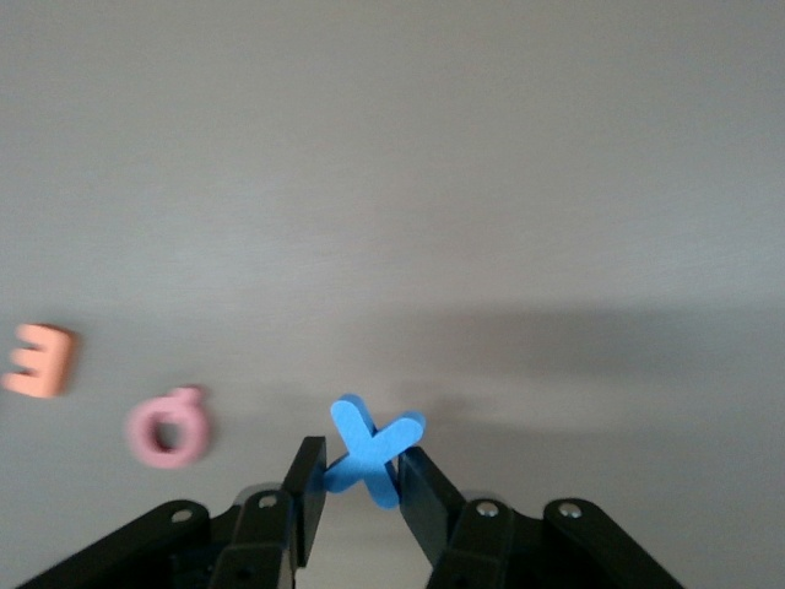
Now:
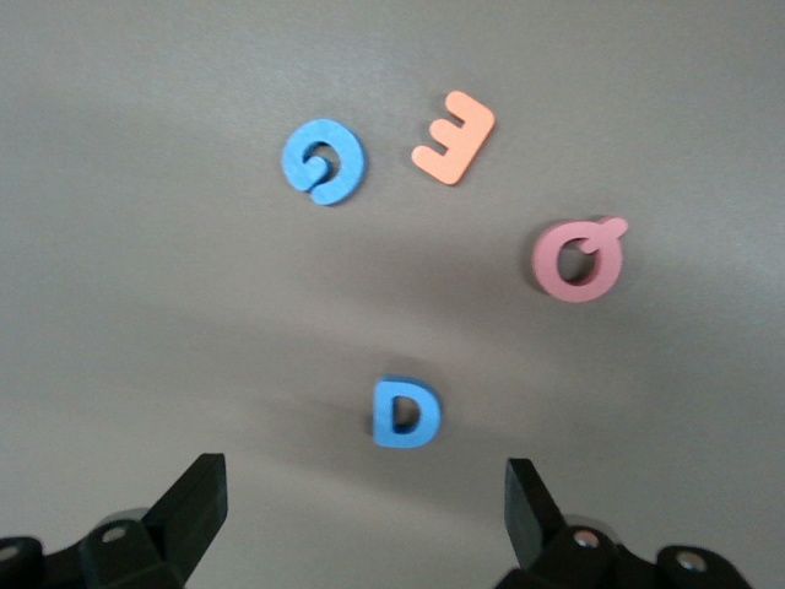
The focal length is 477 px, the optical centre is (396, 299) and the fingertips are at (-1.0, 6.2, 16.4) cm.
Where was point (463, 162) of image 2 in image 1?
[52, 377]
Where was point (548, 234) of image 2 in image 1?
[131, 417]
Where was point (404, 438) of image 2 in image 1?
out of view
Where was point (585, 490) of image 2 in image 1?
out of view
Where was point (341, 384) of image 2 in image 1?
out of view
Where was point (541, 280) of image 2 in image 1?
[136, 456]
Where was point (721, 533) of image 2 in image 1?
out of view
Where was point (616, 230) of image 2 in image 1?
[191, 398]
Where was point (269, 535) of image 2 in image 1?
out of view
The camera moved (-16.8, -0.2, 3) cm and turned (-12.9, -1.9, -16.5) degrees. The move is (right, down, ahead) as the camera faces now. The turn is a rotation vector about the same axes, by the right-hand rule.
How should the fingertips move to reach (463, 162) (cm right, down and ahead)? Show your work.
Match in image 1: (52, 377)
Lens distortion: small
Corrected for the turn = (52, 377) rotated by (12.9, 1.9, 16.5) degrees = (79, 172)
Shift in x = 79 - 463 = -384 px
Pixels from centre = 79 - 396 = -317 px
Depth = (focal length · move right - pixels from centre · move ahead) / shift = (477 · (-16.8) - (-317) · 3) / (-384) = (-8013.6 - (-951)) / (-384) = -7062.6 / (-384) = 18.4 cm
Right of the camera = (x - centre x) · depth / focal length = (463 - 396) · 18.4 / 477 = 2.6 cm
Down from the camera = (y - centre y) · depth / focal length = (162 - 299) · 18.4 / 477 = -5.3 cm
From the fingertips = (right, down, depth) - fingertips = (2.6, -5.3, 18.4) - (-1.0, 6.2, 16.4) = (3.6, -11.5, 2.0) cm
Between the fingers? no
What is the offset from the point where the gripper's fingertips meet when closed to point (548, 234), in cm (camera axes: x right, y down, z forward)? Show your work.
Match in image 1: (131, 417)
Lens distortion: small
Corrected for the turn = (131, 417) rotated by (12.9, 1.9, 16.5) degrees = (147, 233)
Shift in x = 147 - 548 = -401 px
Pixels from centre = 147 - 396 = -249 px
Depth = (focal length · move right - pixels from centre · move ahead) / shift = (477 · (-16.8) - (-249) · 3) / (-401) = (-8013.6 - (-747)) / (-401) = -7266.6 / (-401) = 18.1 cm
Right of the camera = (x - centre x) · depth / focal length = (548 - 396) · 18.1 / 477 = 5.8 cm
Down from the camera = (y - centre y) · depth / focal length = (234 - 299) · 18.1 / 477 = -2.5 cm
From the fingertips = (right, down, depth) - fingertips = (5.8, -2.5, 18.1) - (-1.0, 6.2, 16.4) = (6.8, -8.7, 1.7) cm
Between the fingers? no
